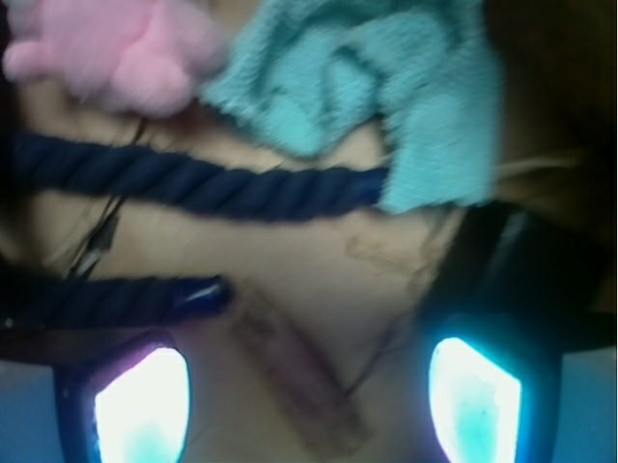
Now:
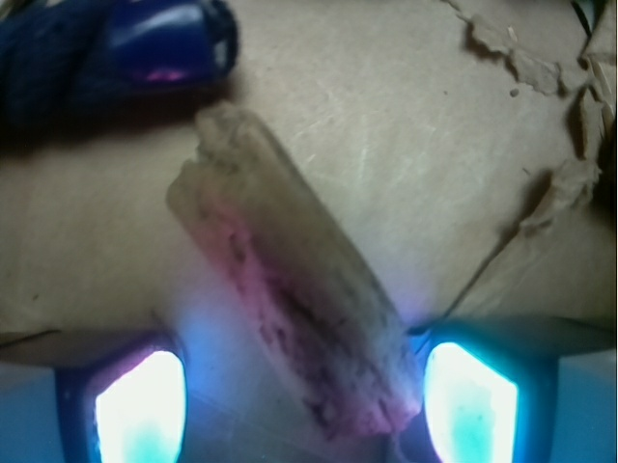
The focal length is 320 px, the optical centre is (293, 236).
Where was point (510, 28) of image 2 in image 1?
[378, 236]
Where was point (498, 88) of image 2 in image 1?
[370, 270]
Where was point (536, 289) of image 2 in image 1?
[398, 374]
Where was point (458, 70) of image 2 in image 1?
[346, 264]
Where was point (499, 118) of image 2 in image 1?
[371, 286]
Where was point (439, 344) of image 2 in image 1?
on the gripper
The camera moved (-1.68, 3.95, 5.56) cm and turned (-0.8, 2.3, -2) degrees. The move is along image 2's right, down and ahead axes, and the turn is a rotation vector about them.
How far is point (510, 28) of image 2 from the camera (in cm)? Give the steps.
Match in image 1: (378, 236)
Lens distortion: too large to triangulate
Depth: about 5.6 cm
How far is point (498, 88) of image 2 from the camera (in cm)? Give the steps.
Match in image 1: (370, 270)
Lens distortion: too large to triangulate
Depth: about 5.7 cm
